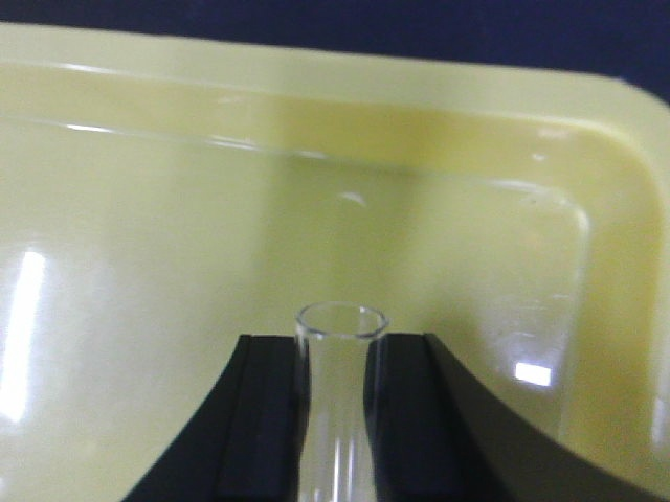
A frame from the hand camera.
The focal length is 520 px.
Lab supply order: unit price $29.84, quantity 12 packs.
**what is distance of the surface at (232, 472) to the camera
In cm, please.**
7.5 centimetres

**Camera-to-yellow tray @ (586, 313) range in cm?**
15.0 centimetres

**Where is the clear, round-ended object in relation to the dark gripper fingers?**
Between them

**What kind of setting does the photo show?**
It shows the inside of a shiny, pale yellow tray or bin, with a dark surface beyond its rim.

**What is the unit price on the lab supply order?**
The unit price is $29.84.

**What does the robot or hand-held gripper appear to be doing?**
Holding a clear tube

